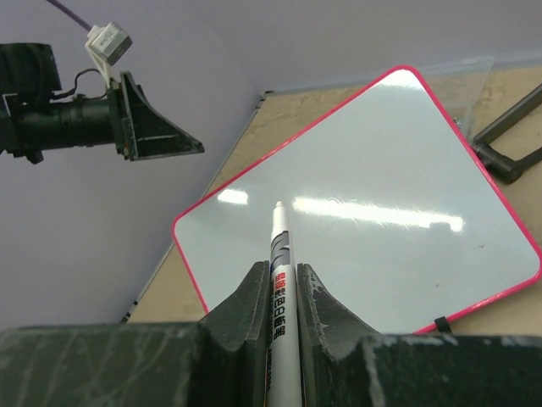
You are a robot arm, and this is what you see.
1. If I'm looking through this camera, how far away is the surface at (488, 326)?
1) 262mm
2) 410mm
2
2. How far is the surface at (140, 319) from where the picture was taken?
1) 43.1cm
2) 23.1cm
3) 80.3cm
3
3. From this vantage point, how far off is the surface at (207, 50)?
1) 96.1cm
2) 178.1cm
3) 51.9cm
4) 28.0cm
1
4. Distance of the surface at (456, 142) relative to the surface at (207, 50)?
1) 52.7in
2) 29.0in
2
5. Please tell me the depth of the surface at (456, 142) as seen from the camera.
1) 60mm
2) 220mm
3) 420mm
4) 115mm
3
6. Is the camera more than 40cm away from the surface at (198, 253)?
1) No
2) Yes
2
